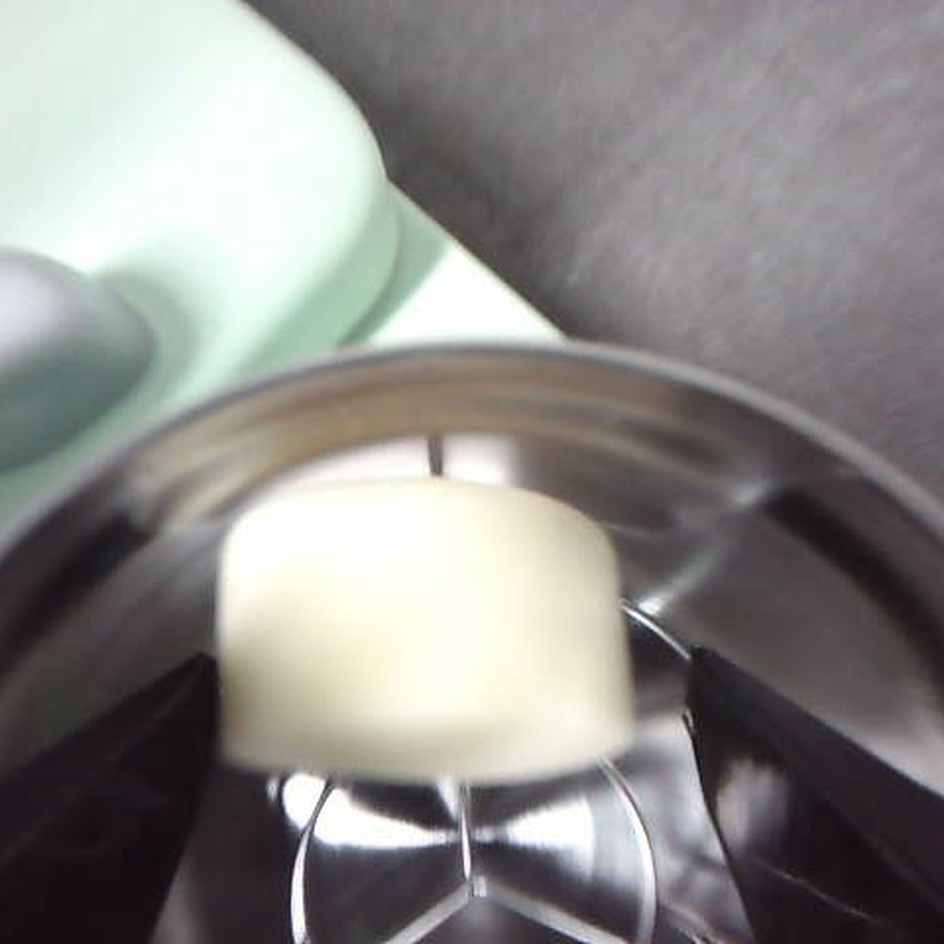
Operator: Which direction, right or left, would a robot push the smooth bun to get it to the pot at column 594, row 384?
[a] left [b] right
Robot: b
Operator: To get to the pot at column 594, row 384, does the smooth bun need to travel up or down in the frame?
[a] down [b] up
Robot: b
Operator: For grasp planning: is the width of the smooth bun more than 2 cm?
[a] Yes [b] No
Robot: a
